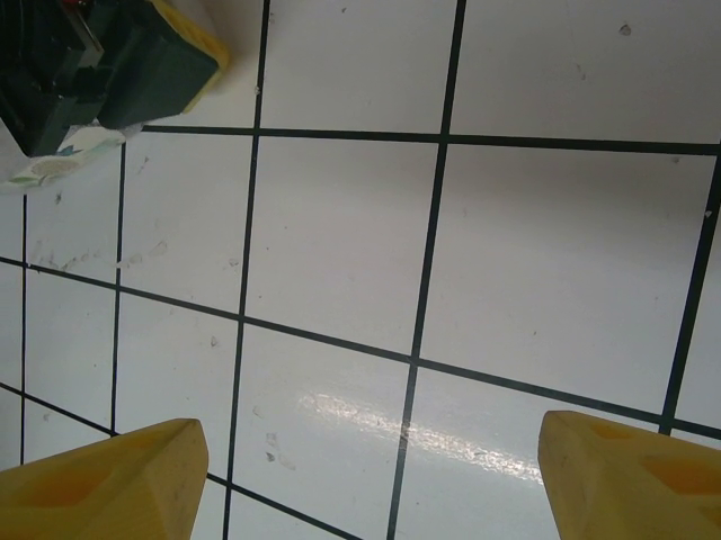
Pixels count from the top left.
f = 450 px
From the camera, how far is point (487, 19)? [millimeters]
Somewhere near 181 millimeters.
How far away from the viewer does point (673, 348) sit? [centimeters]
It's roughly 16.3 centimeters from the lens.
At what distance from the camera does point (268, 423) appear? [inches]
Close to 9.5 inches.
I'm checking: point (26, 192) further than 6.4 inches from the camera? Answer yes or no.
yes
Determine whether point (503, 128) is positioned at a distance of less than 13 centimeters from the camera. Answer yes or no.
no
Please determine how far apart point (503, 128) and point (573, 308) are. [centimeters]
~7.8 centimeters
